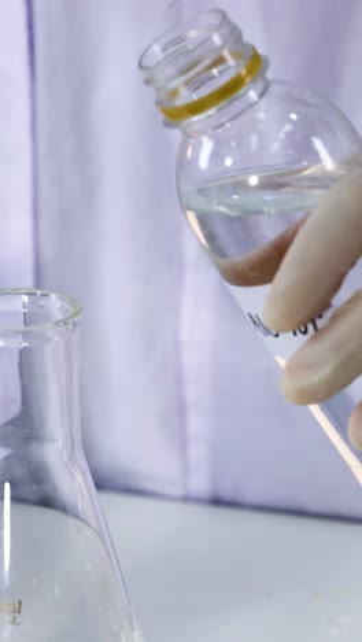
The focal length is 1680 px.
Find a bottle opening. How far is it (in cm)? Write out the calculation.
Pixel: (199, 66)
Edge pixels: (155, 89), (244, 41)
Size in the image = sqrt((244 - 155)^2 + (89 - 41)^2) = 101 px
True size ≈ 2.8 cm
Depth = focal length * true size / size in the image = 1680 * 2.8 / 101 = 46.6 cm
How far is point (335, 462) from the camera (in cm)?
65.6
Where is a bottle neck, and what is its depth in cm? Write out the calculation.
Pixel: (226, 109)
Edge pixels: (184, 132), (269, 81)
Size in the image = sqrt((269 - 184)^2 + (132 - 81)^2) = 99 px
True size ≈ 2.8 cm
Depth = focal length * true size / size in the image = 1680 * 2.8 / 99 = 47.5 cm
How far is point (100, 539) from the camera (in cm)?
51.7
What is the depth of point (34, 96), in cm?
64.9
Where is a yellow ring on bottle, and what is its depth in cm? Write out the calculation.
Pixel: (217, 93)
Edge pixels: (167, 120), (262, 63)
Size in the image = sqrt((262 - 167)^2 + (120 - 63)^2) = 111 px
True size ≈ 3.0 cm
Depth = focal length * true size / size in the image = 1680 * 3.0 / 111 = 45.4 cm
